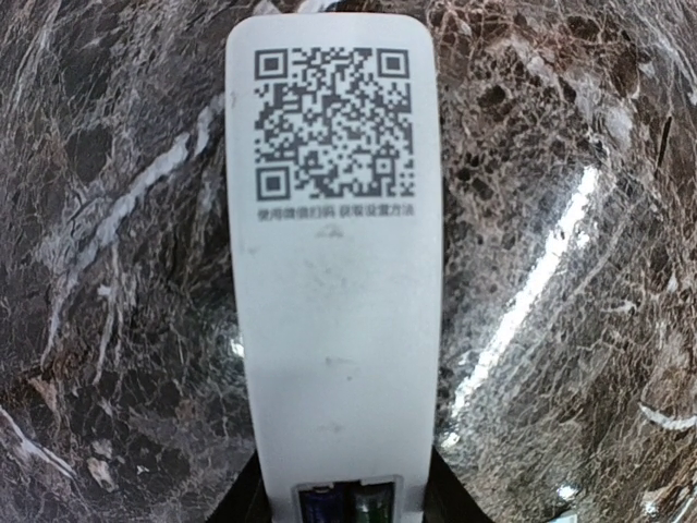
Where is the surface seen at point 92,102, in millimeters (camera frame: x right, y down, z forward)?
(-69, -44, 82)

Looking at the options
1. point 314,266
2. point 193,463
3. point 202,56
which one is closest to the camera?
point 314,266

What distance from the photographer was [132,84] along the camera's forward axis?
8.1cm

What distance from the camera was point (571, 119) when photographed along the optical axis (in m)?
0.078

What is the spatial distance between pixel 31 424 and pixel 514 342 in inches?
6.82

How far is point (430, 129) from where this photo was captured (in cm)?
5.6

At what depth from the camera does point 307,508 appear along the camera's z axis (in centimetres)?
6.9

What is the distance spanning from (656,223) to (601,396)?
0.178 ft

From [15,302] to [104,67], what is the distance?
8.2cm

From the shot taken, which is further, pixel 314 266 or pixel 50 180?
pixel 50 180

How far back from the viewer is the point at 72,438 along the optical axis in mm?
102

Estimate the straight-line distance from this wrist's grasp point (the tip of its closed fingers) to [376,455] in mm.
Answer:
31

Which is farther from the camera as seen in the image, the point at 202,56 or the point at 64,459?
the point at 64,459

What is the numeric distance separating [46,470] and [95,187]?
4.90 inches

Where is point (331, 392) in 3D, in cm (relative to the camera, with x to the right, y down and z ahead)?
(-0.1, 2.3, 6.3)

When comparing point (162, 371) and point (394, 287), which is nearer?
point (394, 287)

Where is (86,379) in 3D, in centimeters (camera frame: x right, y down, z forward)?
(-8.1, 3.7, 9.7)

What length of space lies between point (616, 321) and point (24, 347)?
19.1 cm

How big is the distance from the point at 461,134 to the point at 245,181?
0.052 m

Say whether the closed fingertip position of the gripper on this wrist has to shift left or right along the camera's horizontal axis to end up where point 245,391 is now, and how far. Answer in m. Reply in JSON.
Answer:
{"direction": "left", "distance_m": 0.027}

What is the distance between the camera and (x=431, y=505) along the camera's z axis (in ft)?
0.212

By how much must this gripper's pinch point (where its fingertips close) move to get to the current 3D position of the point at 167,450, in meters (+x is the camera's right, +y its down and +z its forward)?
(-0.057, 0.005, 0.007)

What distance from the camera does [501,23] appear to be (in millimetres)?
75

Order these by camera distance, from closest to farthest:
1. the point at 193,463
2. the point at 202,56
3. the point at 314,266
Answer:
the point at 314,266
the point at 202,56
the point at 193,463

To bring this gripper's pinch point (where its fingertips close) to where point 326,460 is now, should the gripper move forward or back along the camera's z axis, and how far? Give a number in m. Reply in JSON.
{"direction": "back", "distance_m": 0.026}

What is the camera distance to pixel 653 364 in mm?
88

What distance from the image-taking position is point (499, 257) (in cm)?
8.5
